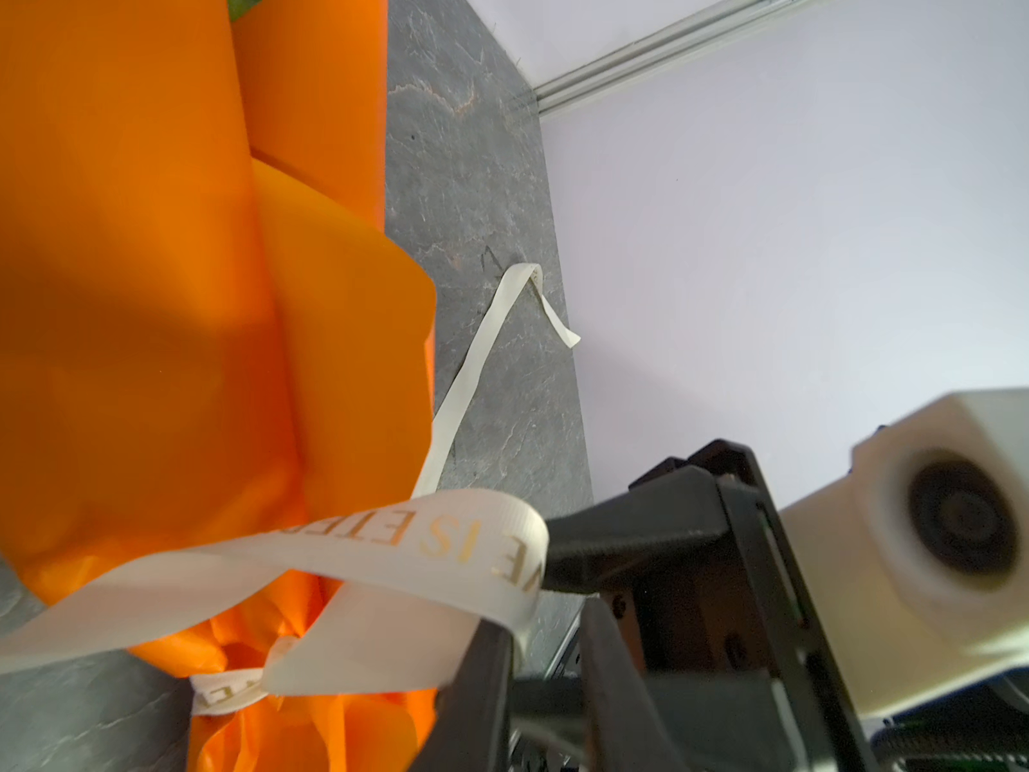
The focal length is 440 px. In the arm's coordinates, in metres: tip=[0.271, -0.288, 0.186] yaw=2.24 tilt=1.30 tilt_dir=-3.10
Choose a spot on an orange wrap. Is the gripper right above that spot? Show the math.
Orange wrap: pixel (176, 309)
Going straight down, the gripper lands at: (534, 631)
Error right in the image ≈ -0.050 m
Error up in the image ≈ 0.068 m
Image right, in the arm's axes = (cos(yaw), sin(yaw)) = (cos(2.24), sin(2.24)) = (-0.620, 0.784)
Image up, in the arm's axes = (-sin(yaw), cos(yaw)) = (-0.784, -0.620)
Move = error right × image right + error up × image up = -0.050 × (-0.620, 0.784) + 0.068 × (-0.784, -0.620) = (-0.022, -0.081) m
New position = tip + move = (0.271, -0.288) + (-0.022, -0.081) = (0.249, -0.369) m
Length of the move = √((-0.022)² + (-0.081)²) = 0.084 m
Lined up (within 0.02 m)? 0.084 ≥ 0.02, so no
